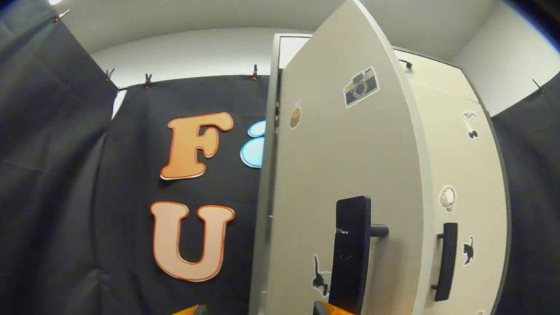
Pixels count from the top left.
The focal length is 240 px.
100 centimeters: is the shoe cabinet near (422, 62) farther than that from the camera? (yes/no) no
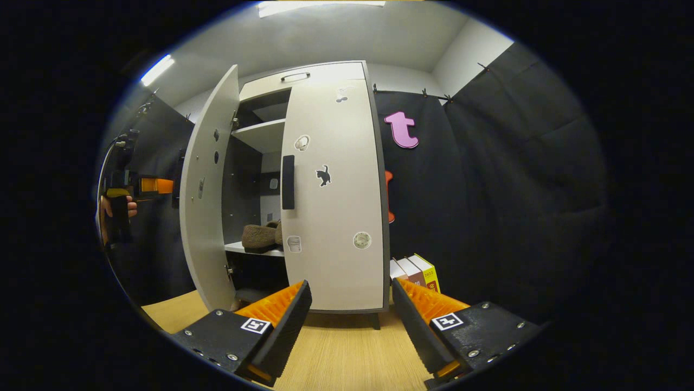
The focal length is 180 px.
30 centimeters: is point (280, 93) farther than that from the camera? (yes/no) yes
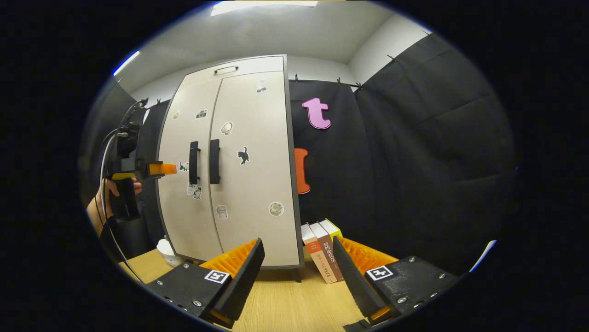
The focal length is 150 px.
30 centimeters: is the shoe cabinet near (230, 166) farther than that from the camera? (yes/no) yes
